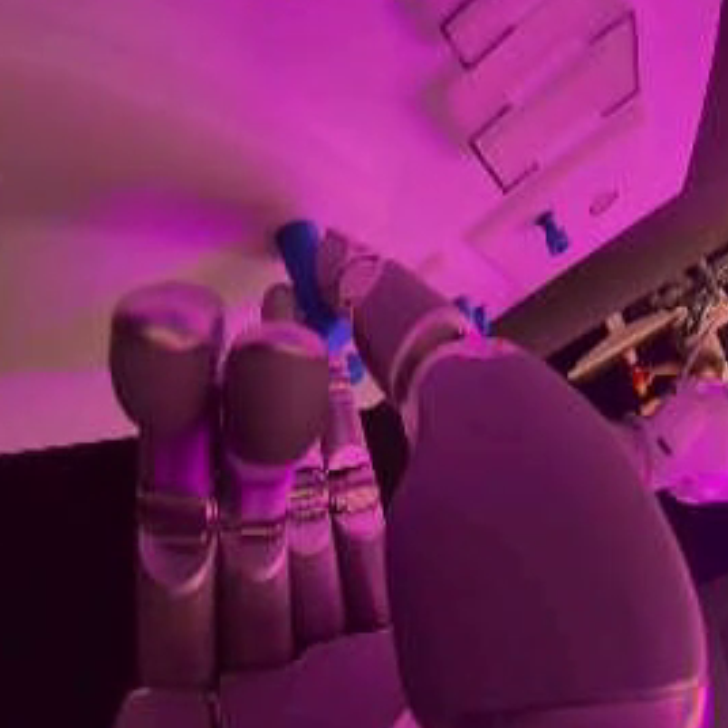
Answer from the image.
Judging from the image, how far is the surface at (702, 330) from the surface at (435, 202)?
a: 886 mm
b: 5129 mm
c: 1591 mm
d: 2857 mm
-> c: 1591 mm
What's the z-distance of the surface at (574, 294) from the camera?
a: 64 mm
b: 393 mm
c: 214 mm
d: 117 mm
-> b: 393 mm
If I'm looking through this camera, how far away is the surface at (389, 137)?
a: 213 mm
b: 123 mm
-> b: 123 mm
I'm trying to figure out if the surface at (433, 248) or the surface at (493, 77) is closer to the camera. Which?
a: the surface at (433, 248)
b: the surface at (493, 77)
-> b: the surface at (493, 77)
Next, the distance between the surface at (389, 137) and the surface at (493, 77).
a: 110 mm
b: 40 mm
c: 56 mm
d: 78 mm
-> b: 40 mm
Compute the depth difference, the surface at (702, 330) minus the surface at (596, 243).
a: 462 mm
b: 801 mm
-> b: 801 mm
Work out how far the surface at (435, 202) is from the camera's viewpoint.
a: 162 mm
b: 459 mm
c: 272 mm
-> a: 162 mm
